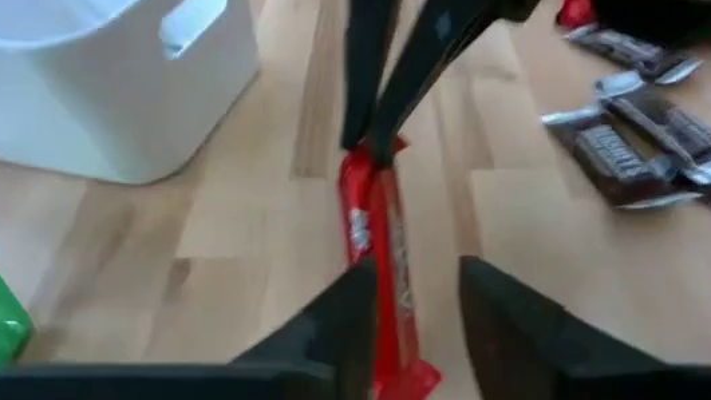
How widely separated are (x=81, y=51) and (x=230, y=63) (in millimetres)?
90

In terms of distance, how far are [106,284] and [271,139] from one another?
102mm

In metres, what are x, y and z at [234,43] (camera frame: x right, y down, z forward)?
(-0.066, -0.087, 0.243)

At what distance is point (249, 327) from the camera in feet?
0.54

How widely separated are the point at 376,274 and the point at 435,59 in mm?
60

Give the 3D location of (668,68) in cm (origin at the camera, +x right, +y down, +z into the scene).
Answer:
(17.3, -7.3, 22.8)

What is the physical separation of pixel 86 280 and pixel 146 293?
0.03 m

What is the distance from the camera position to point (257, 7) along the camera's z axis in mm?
337

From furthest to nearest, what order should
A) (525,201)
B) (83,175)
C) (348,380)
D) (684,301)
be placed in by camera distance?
(83,175) → (525,201) → (684,301) → (348,380)

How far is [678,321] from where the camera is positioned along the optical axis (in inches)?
5.83

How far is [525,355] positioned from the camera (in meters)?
0.07

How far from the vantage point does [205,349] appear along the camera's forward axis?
0.531ft

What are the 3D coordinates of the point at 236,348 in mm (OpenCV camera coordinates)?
(-43, 54, 161)

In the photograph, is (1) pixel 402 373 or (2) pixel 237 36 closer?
(1) pixel 402 373

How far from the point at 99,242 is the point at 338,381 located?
0.18m

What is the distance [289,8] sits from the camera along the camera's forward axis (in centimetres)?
33.1

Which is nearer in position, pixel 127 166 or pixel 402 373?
pixel 402 373

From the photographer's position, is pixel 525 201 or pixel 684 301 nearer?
pixel 684 301

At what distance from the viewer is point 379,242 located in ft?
0.40

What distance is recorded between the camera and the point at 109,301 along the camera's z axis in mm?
180

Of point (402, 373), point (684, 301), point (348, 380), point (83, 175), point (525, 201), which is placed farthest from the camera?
point (83, 175)

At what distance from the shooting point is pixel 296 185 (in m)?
0.21

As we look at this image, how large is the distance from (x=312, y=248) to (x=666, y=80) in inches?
8.21
